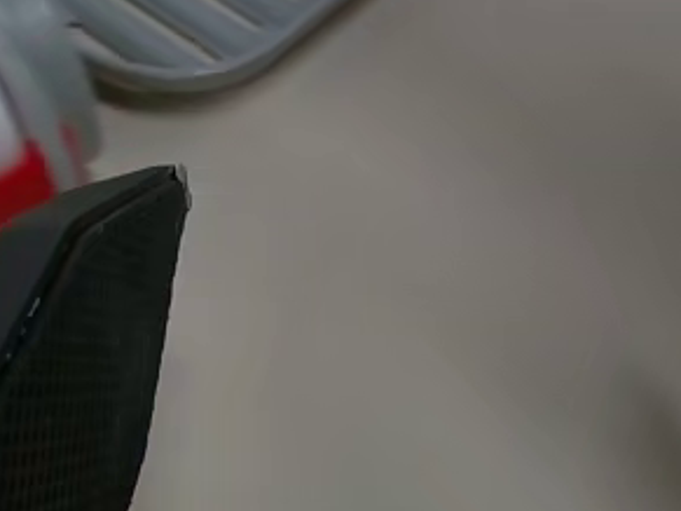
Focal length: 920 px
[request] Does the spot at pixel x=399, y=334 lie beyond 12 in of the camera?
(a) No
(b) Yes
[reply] a
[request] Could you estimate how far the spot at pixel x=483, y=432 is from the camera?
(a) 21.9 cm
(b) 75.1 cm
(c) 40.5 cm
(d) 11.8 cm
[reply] d
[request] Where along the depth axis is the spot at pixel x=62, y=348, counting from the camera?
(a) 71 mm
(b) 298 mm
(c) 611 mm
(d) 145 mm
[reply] a
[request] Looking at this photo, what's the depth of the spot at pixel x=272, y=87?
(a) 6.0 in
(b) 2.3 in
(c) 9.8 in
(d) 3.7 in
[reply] a
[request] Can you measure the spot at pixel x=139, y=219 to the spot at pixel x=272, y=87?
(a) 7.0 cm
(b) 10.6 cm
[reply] a
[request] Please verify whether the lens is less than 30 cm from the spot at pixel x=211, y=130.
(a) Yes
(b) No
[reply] a
